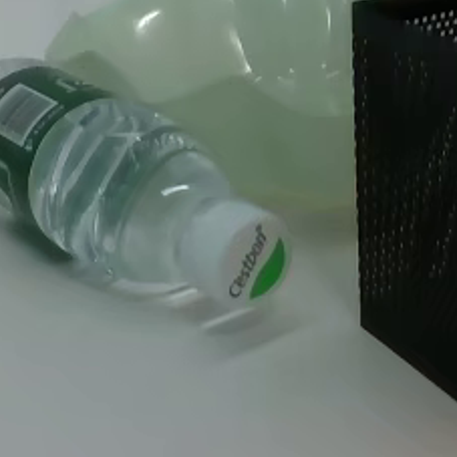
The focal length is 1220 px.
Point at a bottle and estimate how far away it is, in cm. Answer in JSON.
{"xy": [89, 166], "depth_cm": 42.0}
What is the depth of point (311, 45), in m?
0.62
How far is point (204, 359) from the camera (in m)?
0.39
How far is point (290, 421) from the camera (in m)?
0.35
